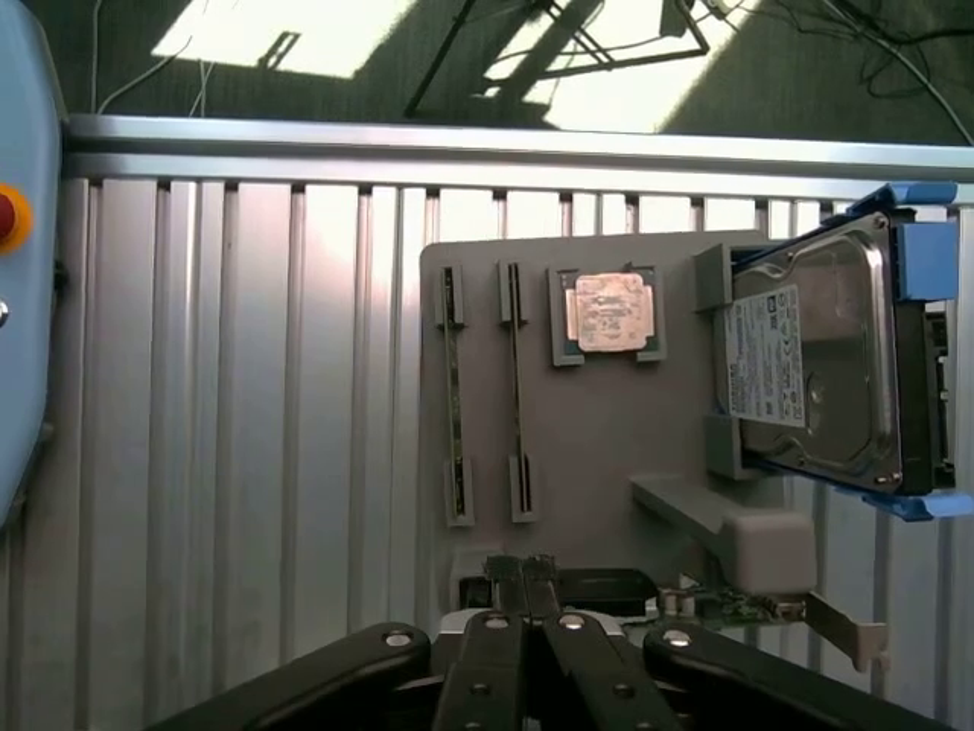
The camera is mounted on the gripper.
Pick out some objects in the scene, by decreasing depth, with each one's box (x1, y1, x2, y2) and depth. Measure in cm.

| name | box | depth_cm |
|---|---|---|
| computer processor chip | [566, 273, 654, 352] | 33.6 |
| silver hard drive | [717, 215, 902, 492] | 25.0 |

